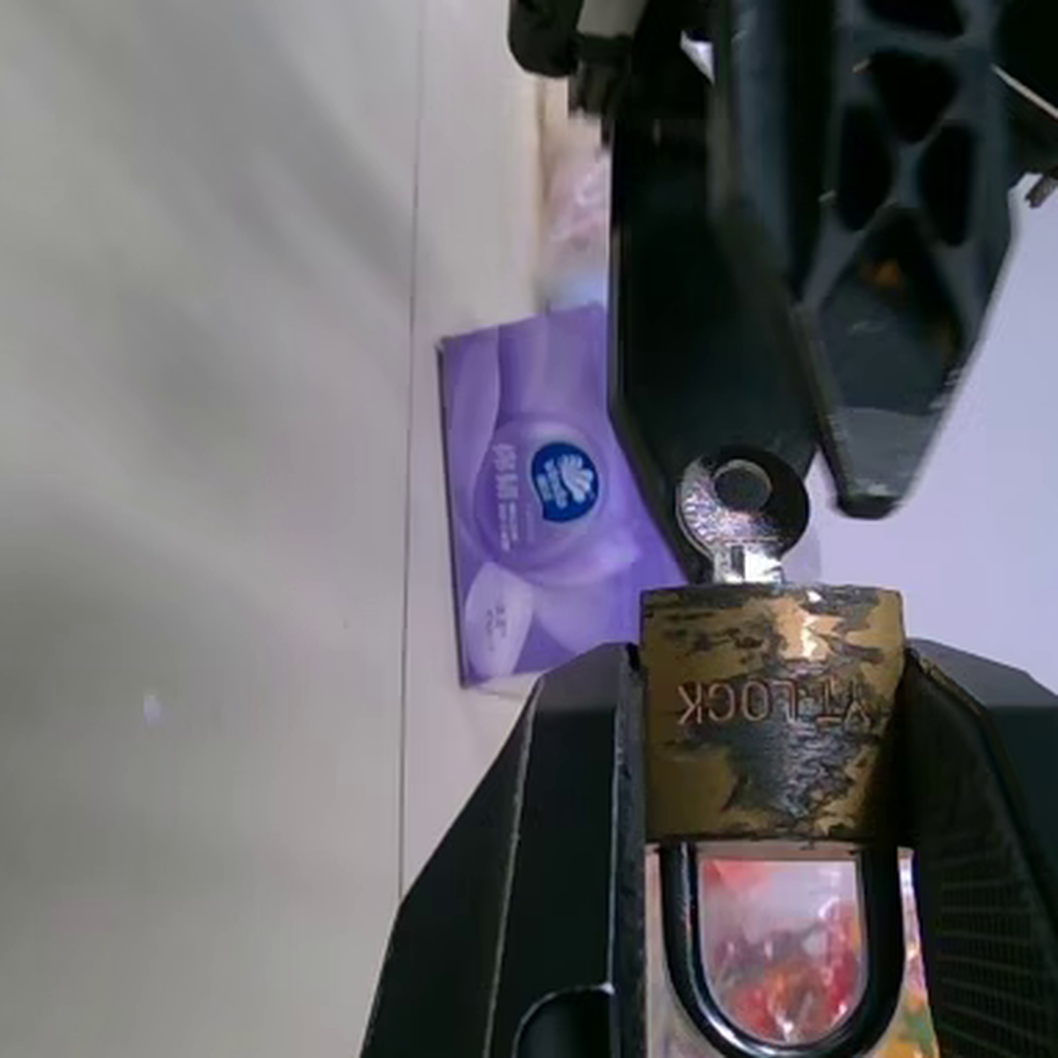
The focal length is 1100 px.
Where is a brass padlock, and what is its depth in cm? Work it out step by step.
Position in the image: (768, 677)
Opposite edges: (772, 585), (772, 851)
Apparent size = 851 - 585 = 266 px
Real size: about 2.2 cm
Depth = focal length * real size / apparent size = 1100 * 2.2 / 266 = 9.1 cm
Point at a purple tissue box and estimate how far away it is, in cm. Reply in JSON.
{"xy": [560, 549], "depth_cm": 36.6}
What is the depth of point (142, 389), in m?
0.235
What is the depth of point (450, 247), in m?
0.423
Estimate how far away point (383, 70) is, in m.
0.392
